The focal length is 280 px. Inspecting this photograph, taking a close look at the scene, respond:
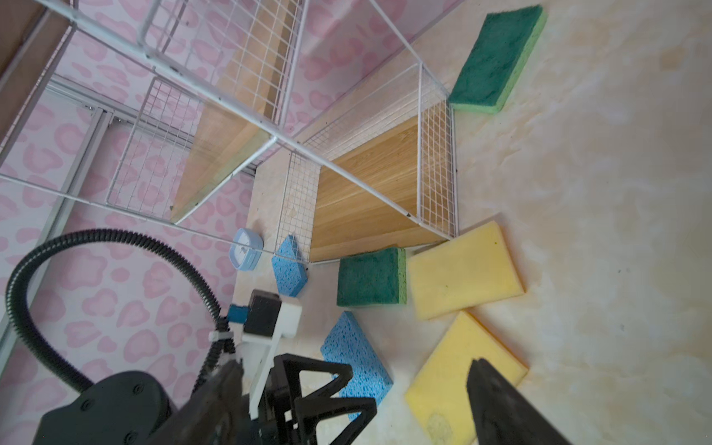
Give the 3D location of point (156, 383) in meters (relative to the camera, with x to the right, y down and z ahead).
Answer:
(-0.135, 0.101, 0.189)

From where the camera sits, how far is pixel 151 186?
0.76 m

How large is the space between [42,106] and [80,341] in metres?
0.51

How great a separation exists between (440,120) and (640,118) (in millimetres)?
199

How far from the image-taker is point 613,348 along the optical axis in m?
0.22

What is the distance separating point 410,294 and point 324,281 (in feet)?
0.61

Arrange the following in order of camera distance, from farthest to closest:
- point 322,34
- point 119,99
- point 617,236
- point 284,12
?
point 119,99, point 322,34, point 617,236, point 284,12

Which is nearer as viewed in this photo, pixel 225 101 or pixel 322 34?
pixel 225 101

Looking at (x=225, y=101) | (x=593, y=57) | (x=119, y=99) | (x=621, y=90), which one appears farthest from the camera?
(x=119, y=99)

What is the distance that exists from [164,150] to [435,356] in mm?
871

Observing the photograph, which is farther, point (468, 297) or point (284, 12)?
point (468, 297)

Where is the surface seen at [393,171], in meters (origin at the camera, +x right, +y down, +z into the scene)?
(0.057, -0.074, 0.433)

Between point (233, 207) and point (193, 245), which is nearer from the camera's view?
point (193, 245)

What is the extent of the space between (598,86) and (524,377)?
271mm

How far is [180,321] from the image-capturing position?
2.464 feet

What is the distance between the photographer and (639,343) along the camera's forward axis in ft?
0.70

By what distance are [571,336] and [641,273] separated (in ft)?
0.23

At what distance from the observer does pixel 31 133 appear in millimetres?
615

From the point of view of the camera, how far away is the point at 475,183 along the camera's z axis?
34.1 centimetres

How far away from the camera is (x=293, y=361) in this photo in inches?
12.10

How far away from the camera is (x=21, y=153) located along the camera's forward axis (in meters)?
0.60

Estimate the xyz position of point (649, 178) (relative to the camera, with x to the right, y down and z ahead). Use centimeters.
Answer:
(24.2, -3.4, 23.2)

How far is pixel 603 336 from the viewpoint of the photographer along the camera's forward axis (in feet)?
0.75
